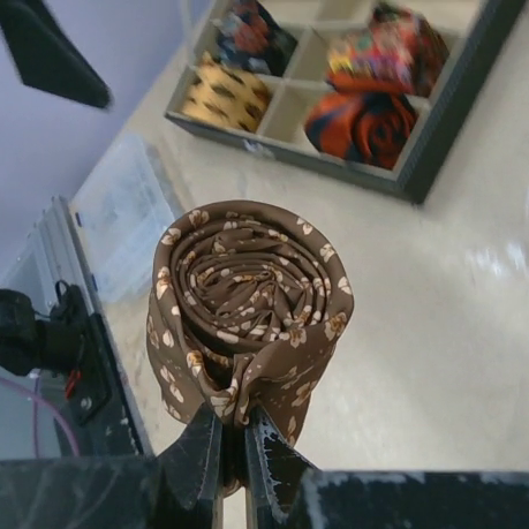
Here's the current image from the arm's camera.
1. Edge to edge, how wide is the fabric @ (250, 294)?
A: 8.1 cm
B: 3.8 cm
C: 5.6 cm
C
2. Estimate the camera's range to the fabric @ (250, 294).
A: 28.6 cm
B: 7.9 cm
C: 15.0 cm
C
